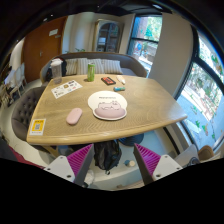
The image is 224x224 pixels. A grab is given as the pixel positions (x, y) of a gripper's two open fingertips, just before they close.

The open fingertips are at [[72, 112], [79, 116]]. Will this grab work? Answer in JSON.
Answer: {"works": false, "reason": "too_narrow"}

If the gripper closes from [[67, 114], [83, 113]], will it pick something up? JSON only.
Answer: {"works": true}

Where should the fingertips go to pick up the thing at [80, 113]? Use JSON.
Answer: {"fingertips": [[67, 114], [81, 118]]}

